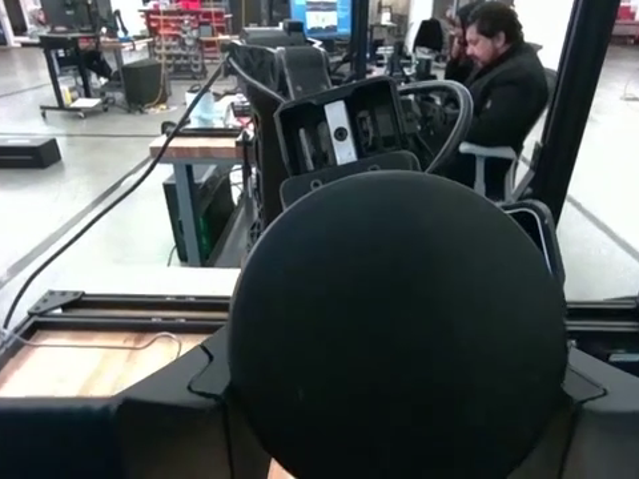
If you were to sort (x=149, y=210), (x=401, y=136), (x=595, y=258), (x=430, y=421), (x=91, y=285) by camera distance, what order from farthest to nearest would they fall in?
1. (x=149, y=210)
2. (x=595, y=258)
3. (x=91, y=285)
4. (x=401, y=136)
5. (x=430, y=421)

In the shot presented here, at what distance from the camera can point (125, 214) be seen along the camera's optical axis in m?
2.96

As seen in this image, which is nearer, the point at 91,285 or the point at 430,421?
the point at 430,421

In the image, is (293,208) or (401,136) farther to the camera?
(401,136)

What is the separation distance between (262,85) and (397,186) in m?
0.37

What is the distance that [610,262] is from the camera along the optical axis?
8.148 feet

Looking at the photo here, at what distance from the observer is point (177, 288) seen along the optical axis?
2.428 ft

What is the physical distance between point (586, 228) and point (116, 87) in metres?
4.56

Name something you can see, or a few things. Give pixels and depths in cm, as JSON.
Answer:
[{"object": "person", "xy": [501, 80], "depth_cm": 192.0}]

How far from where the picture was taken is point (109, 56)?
437.7 cm

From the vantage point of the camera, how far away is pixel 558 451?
63mm

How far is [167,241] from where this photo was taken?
102.89 inches

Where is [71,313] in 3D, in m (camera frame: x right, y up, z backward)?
(-0.389, -0.116, -0.680)

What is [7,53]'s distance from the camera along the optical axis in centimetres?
550.0

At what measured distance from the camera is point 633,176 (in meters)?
3.52

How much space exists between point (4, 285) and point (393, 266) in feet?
8.90

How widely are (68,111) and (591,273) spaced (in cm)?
489.4

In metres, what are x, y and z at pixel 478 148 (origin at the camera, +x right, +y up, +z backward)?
(0.754, 0.432, -2.022)
